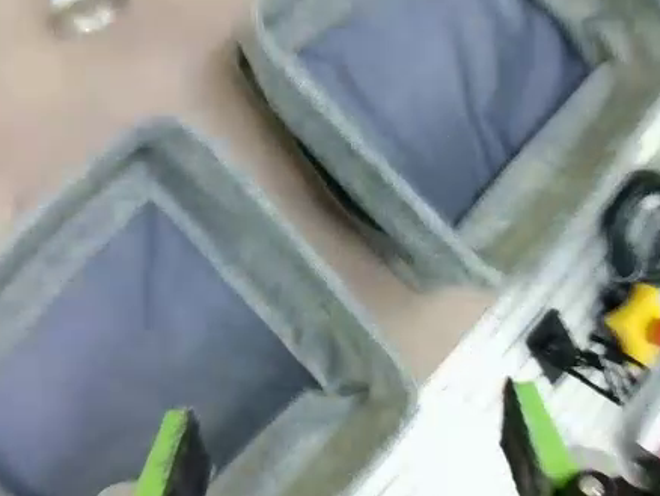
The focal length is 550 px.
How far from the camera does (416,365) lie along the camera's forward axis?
1.277 ft

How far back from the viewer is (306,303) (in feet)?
1.133

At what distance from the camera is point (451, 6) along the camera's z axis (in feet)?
1.297

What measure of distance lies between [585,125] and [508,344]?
274mm

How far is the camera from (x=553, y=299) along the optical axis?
1.988ft

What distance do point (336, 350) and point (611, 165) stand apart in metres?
0.218

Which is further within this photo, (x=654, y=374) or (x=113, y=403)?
(x=654, y=374)

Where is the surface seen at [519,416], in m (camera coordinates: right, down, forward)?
(0.046, 0.040, 0.122)

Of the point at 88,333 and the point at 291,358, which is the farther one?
the point at 291,358

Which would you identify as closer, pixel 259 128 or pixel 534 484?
pixel 534 484

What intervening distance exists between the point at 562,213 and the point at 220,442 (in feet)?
0.871

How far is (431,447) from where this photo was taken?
54.8 cm

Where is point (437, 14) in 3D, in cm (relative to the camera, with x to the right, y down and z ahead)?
(8.3, -18.0, 39.1)

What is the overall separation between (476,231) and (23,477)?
1.155ft

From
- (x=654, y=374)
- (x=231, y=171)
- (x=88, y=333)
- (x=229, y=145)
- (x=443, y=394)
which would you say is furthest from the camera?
(x=654, y=374)

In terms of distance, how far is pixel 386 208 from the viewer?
0.997 feet

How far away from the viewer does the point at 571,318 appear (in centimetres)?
61.5

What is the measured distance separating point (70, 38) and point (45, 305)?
0.171 meters

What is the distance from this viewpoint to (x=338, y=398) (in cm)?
35.6

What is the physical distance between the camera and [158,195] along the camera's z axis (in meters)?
0.324

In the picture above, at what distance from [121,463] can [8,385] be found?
8.9cm

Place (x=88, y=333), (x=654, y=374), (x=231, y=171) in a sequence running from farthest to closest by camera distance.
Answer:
(x=654, y=374), (x=88, y=333), (x=231, y=171)

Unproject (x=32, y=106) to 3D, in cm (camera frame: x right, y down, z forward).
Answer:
(-18.7, -9.1, 30.2)
